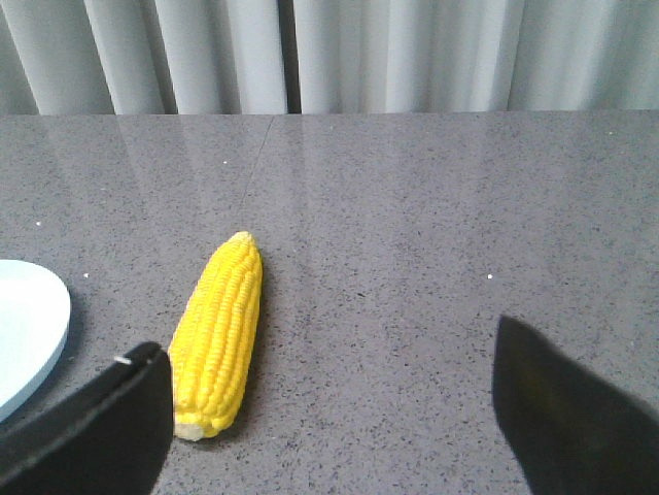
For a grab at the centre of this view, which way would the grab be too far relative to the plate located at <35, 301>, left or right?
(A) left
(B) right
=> B
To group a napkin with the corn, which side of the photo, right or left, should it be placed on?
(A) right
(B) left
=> B
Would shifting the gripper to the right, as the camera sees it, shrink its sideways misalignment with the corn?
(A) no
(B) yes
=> A
